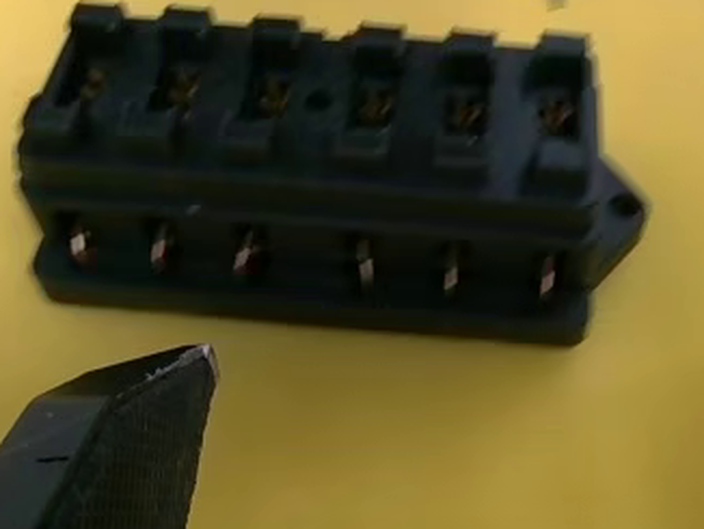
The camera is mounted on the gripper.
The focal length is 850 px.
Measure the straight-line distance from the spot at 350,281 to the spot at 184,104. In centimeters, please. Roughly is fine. About 4 centimeters, straight-line.
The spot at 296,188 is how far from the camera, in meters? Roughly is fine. About 0.12 meters from the camera.
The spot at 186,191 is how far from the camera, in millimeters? Roughly 127 millimeters from the viewpoint.
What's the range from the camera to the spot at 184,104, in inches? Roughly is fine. Close to 5 inches.
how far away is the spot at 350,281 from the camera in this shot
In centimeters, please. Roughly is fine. 13 centimeters or so.
